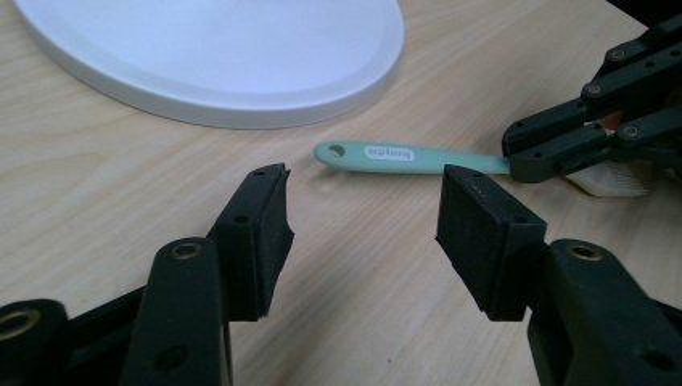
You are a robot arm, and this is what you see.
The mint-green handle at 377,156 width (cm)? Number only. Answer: 1.2
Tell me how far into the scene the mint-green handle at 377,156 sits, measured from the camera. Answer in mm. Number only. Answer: 152
